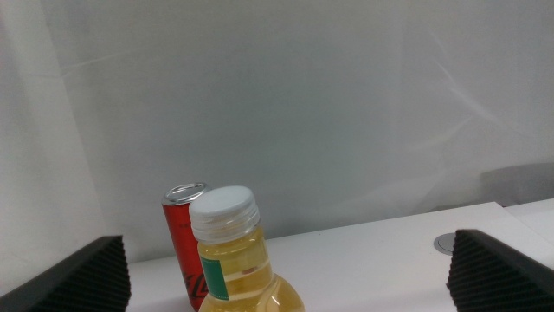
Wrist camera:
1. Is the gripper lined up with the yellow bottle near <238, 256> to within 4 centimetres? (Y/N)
N
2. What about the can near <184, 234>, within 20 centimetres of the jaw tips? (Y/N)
N
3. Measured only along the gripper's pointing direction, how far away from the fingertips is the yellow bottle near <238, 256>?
about 8.4 centimetres
